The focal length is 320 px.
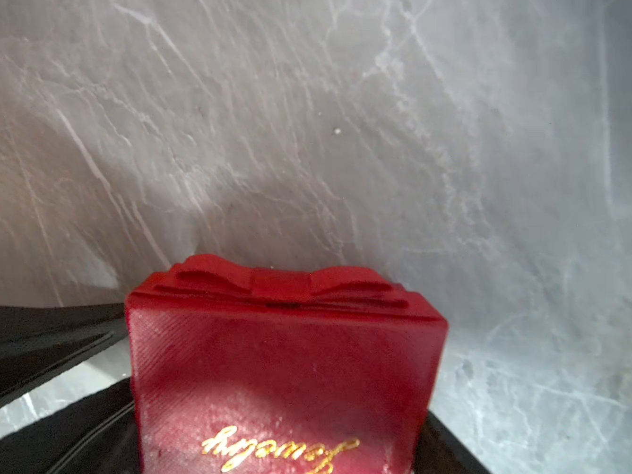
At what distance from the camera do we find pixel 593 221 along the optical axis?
117 mm

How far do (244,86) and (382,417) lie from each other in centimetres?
10.5

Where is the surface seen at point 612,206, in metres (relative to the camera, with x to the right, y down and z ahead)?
(0.095, -0.009, 0.116)

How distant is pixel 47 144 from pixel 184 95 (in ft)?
0.194

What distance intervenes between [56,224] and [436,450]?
152 millimetres

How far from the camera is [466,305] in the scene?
0.406ft

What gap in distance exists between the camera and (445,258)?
12.0 cm

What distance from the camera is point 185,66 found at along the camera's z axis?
107mm

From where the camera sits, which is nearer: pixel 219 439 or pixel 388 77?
pixel 219 439

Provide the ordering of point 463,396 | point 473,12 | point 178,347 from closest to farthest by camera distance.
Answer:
1. point 178,347
2. point 473,12
3. point 463,396

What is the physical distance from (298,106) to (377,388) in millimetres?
86

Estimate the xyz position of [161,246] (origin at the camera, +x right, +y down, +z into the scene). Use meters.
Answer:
(-0.062, 0.004, 0.120)

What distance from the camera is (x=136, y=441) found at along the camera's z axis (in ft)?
0.277

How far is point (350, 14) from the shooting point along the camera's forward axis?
0.104 metres

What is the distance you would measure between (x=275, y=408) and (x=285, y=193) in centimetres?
6.6

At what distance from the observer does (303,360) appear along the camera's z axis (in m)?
0.084

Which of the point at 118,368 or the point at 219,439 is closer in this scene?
the point at 219,439

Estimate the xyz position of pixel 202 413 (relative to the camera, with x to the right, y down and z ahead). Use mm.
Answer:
(-32, 46, 84)

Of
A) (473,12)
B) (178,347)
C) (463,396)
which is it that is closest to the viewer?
(178,347)

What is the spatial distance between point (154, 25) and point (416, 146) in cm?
9.7

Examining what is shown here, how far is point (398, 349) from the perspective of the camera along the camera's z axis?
8.6 cm

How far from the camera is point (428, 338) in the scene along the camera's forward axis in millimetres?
86

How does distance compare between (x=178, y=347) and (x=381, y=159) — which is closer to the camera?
(x=178, y=347)
